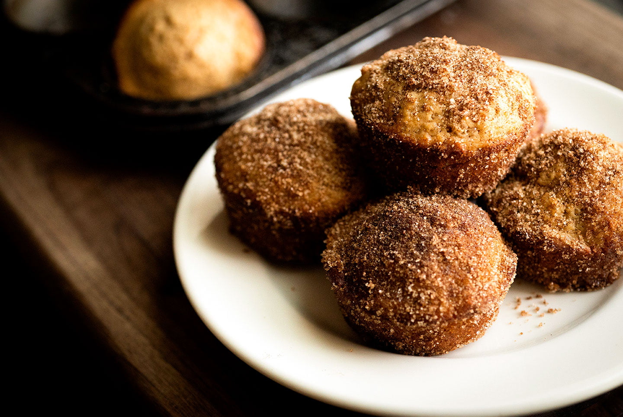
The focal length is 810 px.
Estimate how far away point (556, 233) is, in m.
0.308
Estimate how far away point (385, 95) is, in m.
0.315
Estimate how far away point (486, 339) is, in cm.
31.0
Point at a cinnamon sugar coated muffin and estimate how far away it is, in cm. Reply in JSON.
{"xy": [418, 271], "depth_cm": 29.1}
